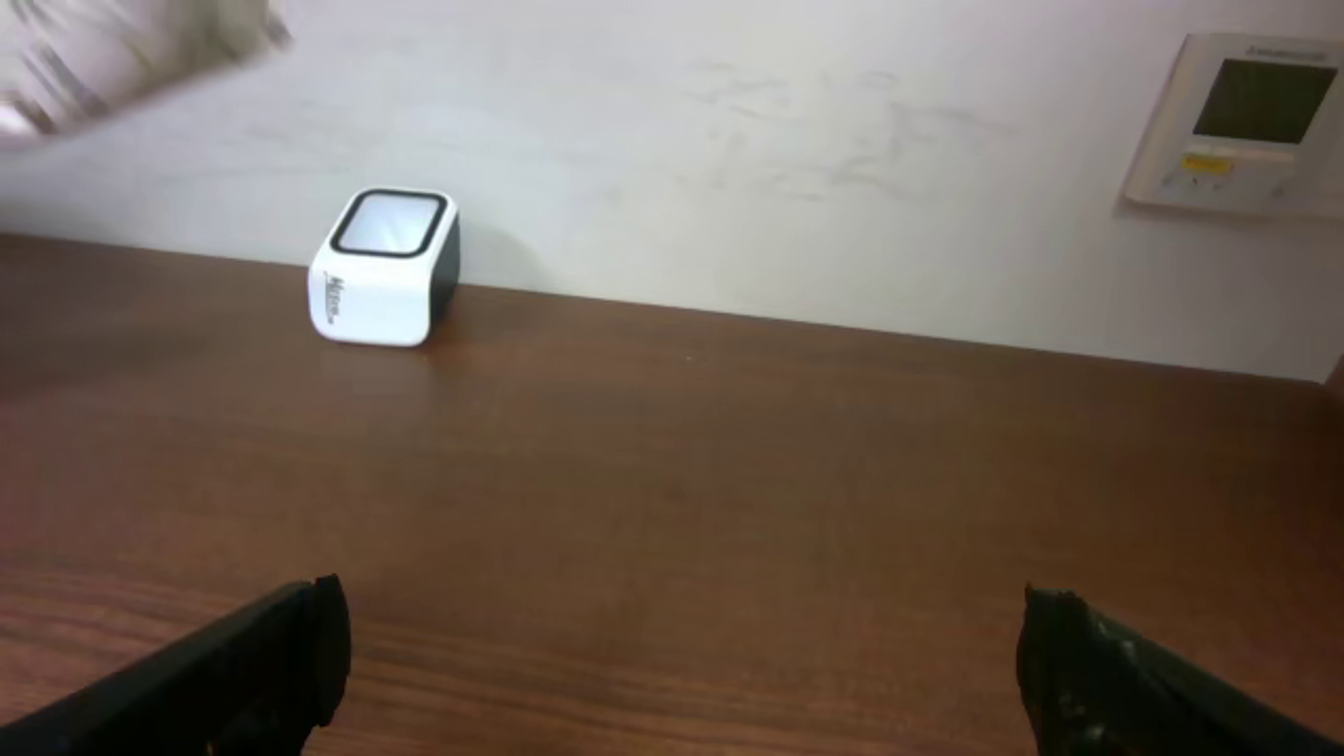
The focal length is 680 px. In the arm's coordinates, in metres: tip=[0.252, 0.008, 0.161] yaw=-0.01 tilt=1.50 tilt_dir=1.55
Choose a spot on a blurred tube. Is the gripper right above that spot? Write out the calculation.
Blurred tube: pixel (127, 53)
Where the gripper would land: below the image
Error right in the image ≈ -0.174 m
Error up in the image ≈ 0.167 m
Image right, in the arm's axes = (cos(yaw), sin(yaw)) = (cos(-0.01), sin(-0.01)) = (1.000, -0.010)
Image up, in the arm's axes = (-sin(yaw), cos(yaw)) = (0.010, 1.000)
Move = error right · image right + error up · image up = -0.174 · (1.000, -0.010) + 0.167 · (0.010, 1.000) = (-0.172, 0.169) m
New position = tip + move = (0.252, 0.008) + (-0.172, 0.169) = (0.080, 0.177) m
Length of the move = √((-0.172)² + 0.169²) = 0.241 m
Lined up (within 0.02 m)? 0.241 ≥ 0.02, so no
